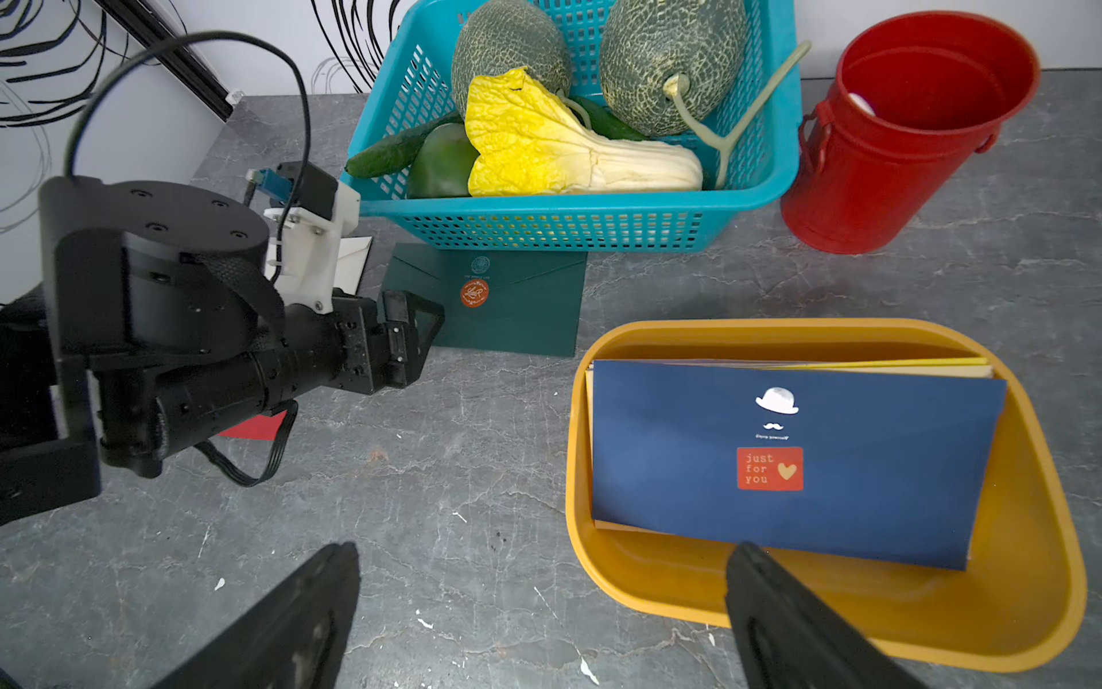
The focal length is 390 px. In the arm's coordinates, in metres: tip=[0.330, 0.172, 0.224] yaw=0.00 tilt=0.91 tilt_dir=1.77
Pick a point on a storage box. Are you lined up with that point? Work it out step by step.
Storage box: pixel (996, 615)
Where the gripper would land, going straight down: (610, 540)
Error right in the image ≈ 0.199 m
Error up in the image ≈ -0.030 m
Image right, in the arm's axes = (cos(yaw), sin(yaw)) = (cos(0.00), sin(0.00)) = (1.000, 0.000)
Image up, in the arm's axes = (-sin(yaw), cos(yaw)) = (0.000, 1.000)
Move = error right × image right + error up × image up = 0.199 × (1.000, 0.000) + (-0.030) × (0.000, 1.000) = (0.199, -0.030) m
Goal = tip + move = (0.330, 0.172) + (0.199, -0.030) = (0.529, 0.142) m
Length of the move = √(0.199² + (-0.030)²) = 0.201 m
Lined up (within 0.02 m)? 0.201 ≥ 0.02, so no
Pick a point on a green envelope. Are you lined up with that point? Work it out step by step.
Green envelope: pixel (511, 295)
Where the gripper would land, going straight down: (610, 540)
Error right in the image ≈ -0.085 m
Error up in the image ≈ 0.202 m
Image right, in the arm's axes = (cos(yaw), sin(yaw)) = (cos(0.00), sin(0.00)) = (1.000, 0.000)
Image up, in the arm's axes = (-sin(yaw), cos(yaw)) = (0.000, 1.000)
Move = error right × image right + error up × image up = -0.085 × (1.000, 0.000) + 0.202 × (0.000, 1.000) = (-0.085, 0.202) m
Goal = tip + move = (0.330, 0.172) + (-0.085, 0.202) = (0.245, 0.374) m
Length of the move = √((-0.085)² + 0.202²) = 0.219 m
Lined up (within 0.02 m)? 0.219 ≥ 0.02, so no
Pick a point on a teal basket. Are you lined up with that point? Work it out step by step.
Teal basket: pixel (644, 211)
Where the gripper would land, going straight down: (610, 540)
Error right in the image ≈ 0.042 m
Error up in the image ≈ 0.188 m
Image right, in the arm's axes = (cos(yaw), sin(yaw)) = (cos(0.00), sin(0.00)) = (1.000, 0.000)
Image up, in the arm's axes = (-sin(yaw), cos(yaw)) = (0.000, 1.000)
Move = error right × image right + error up × image up = 0.042 × (1.000, 0.000) + 0.188 × (0.000, 1.000) = (0.042, 0.188) m
Goal = tip + move = (0.330, 0.172) + (0.042, 0.188) = (0.372, 0.360) m
Length of the move = √(0.042² + 0.188²) = 0.193 m
Lined up (within 0.02 m)? 0.193 ≥ 0.02, so no
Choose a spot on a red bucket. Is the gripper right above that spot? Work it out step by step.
Red bucket: pixel (943, 73)
Where the gripper would land, going straight down: (610, 540)
Error right in the image ≈ 0.245 m
Error up in the image ≈ 0.270 m
Image right, in the arm's axes = (cos(yaw), sin(yaw)) = (cos(0.00), sin(0.00)) = (1.000, 0.000)
Image up, in the arm's axes = (-sin(yaw), cos(yaw)) = (0.000, 1.000)
Move = error right × image right + error up × image up = 0.245 × (1.000, 0.000) + 0.270 × (0.000, 1.000) = (0.245, 0.270) m
Goal = tip + move = (0.330, 0.172) + (0.245, 0.270) = (0.575, 0.442) m
Length of the move = √(0.245² + 0.270²) = 0.365 m
Lined up (within 0.02 m)? 0.365 ≥ 0.02, so no
